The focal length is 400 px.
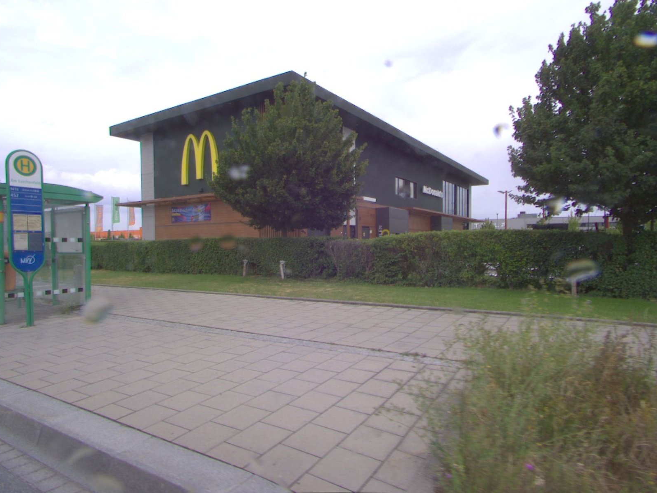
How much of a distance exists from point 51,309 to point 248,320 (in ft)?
16.4

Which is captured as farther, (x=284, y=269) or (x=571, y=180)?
(x=284, y=269)

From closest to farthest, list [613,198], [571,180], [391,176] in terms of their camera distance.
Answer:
[613,198]
[571,180]
[391,176]

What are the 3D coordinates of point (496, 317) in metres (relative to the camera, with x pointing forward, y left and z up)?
(6.60, -2.79, -1.13)

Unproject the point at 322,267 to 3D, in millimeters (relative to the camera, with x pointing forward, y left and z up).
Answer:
(13451, 217, -667)

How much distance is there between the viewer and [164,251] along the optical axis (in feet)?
57.4

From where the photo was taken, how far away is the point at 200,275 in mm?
15210

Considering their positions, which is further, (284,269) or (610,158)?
(284,269)

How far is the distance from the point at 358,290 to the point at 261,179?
192 inches

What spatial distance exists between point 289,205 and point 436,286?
5218 mm

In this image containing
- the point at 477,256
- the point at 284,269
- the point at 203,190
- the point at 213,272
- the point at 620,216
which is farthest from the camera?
the point at 203,190

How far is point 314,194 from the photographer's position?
13422 mm

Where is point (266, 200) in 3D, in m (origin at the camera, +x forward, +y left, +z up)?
(12.80, 1.95, 1.38)

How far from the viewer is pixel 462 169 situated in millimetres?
43319

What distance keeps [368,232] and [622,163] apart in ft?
73.7

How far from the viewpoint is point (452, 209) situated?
46.6 meters

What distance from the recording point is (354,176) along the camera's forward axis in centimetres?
1440

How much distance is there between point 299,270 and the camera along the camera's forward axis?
44.0ft

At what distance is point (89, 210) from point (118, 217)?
71.3m

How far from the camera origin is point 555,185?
805 cm

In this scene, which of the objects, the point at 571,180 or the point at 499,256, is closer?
the point at 571,180

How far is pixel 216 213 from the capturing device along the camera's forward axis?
2475 centimetres

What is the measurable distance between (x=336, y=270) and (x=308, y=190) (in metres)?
2.72
